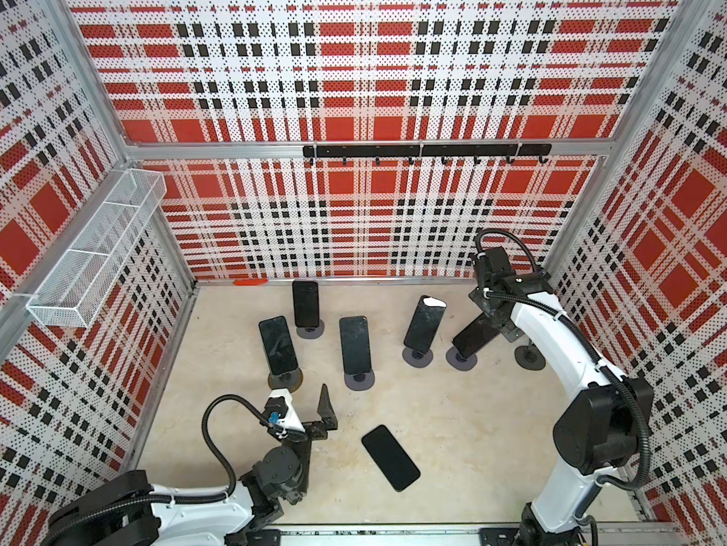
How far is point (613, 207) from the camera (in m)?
0.948
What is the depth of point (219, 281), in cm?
127.7
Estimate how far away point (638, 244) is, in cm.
86.7
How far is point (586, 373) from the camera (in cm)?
49.3
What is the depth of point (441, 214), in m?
1.100
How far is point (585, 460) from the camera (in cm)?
48.9
